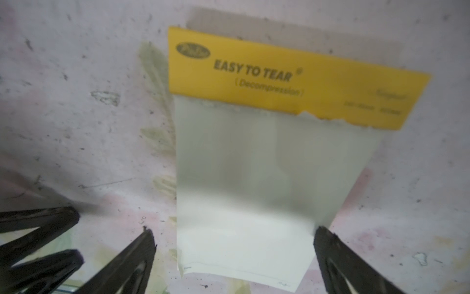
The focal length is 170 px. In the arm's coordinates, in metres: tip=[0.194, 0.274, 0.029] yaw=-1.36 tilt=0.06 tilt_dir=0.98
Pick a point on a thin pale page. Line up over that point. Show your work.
Thin pale page: pixel (240, 237)
Going straight down, the gripper lands at: (234, 225)
Gap right in the picture ≈ 0.005 m
Gap up in the picture ≈ -0.010 m
Picture right, in the arm's axes = (cos(yaw), sin(yaw)) = (cos(-1.36), sin(-1.36)) = (0.209, -0.978)
Picture up, in the arm's axes = (-sin(yaw), cos(yaw)) = (0.978, 0.209)
Move = gap right × picture right + gap up × picture up = 0.005 × (0.209, -0.978) + (-0.010) × (0.978, 0.209) = (-0.009, -0.007) m
New position = tip + move = (0.194, 0.274) + (-0.009, -0.007) = (0.185, 0.267) m
Length of the move = √((-0.009)² + (-0.007)²) = 0.011 m
Lined up before moving (within 0.02 m)? 0.011 < 0.02, so yes
